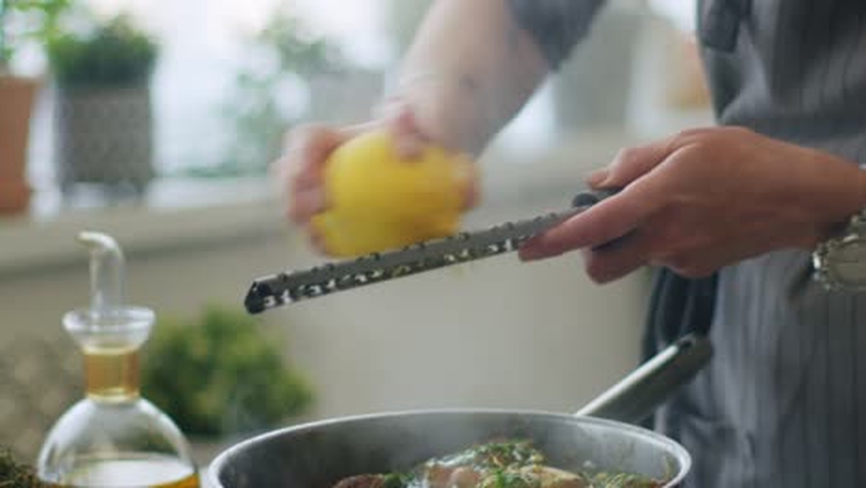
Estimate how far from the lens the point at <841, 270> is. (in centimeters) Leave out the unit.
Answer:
157.7
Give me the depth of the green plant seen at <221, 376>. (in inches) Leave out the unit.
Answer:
104.5
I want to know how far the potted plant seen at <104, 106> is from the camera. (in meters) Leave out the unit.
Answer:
2.698
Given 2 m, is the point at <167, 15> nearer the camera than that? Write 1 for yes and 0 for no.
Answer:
0
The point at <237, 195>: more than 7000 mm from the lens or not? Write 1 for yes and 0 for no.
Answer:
0
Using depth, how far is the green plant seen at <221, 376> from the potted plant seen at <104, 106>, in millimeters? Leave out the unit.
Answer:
336
